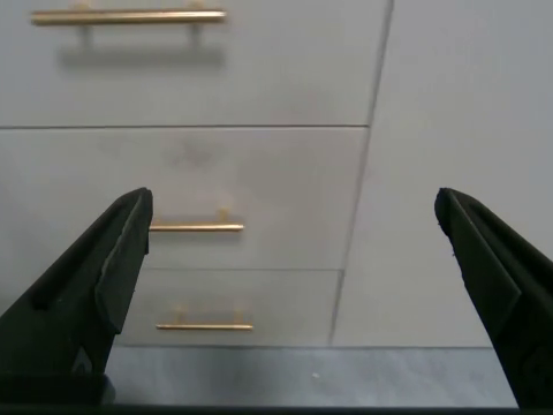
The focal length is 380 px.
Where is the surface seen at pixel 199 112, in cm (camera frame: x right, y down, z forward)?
(-7.5, -9.3, 36.7)

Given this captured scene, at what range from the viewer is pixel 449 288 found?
0.616 metres

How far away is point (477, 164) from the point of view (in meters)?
0.424

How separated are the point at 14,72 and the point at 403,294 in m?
0.597

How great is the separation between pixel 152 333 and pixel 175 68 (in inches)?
22.35

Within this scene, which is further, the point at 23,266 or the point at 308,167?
the point at 23,266

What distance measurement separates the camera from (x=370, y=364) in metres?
0.753

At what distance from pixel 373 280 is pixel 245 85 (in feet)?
1.242

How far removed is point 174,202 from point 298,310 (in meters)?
0.321

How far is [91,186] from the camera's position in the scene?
1.415 ft

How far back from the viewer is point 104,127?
1.248ft

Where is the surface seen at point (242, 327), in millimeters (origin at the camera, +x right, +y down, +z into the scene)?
(-58, 204, 638)

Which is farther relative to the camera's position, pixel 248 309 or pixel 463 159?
pixel 248 309

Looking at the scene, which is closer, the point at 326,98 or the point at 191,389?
the point at 326,98

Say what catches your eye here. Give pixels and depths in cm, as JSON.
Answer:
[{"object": "drawers", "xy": [167, 172], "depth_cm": 42.0}]

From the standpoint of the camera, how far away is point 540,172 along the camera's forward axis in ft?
1.421

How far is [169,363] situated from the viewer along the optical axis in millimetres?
763

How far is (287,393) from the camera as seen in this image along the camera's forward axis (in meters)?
0.720
